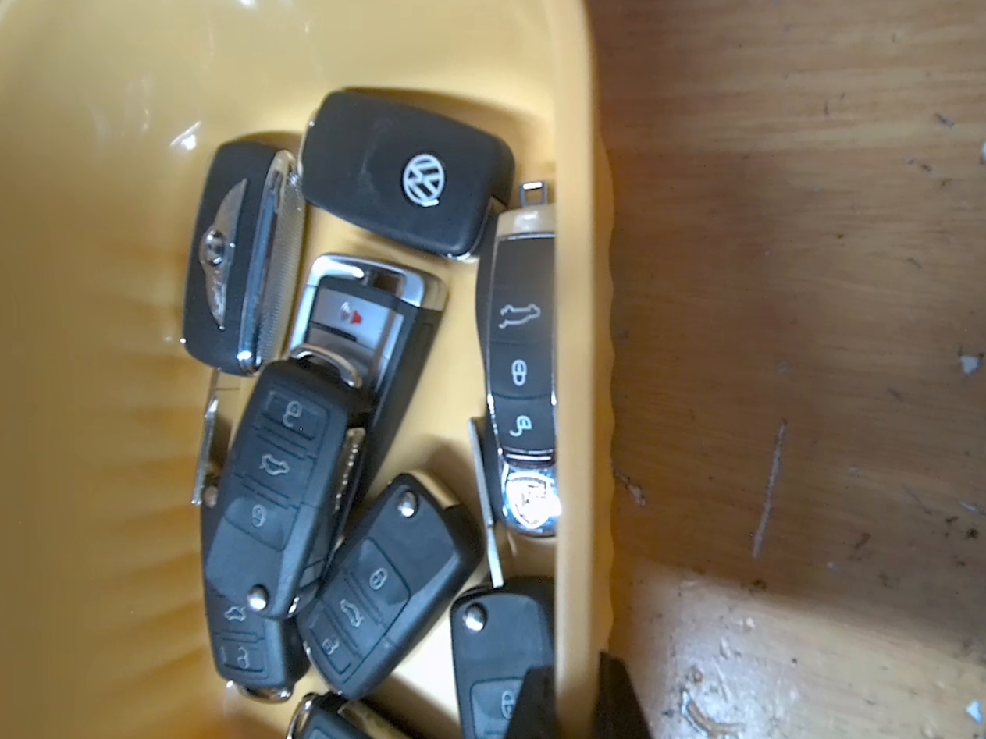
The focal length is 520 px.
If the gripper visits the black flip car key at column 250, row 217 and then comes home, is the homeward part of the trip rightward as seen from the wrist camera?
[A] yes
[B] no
A

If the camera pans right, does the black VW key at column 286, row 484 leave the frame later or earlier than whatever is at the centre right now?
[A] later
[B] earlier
B

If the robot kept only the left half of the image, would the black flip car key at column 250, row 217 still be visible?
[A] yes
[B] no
A

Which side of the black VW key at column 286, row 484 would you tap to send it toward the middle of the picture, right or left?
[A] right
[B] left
B

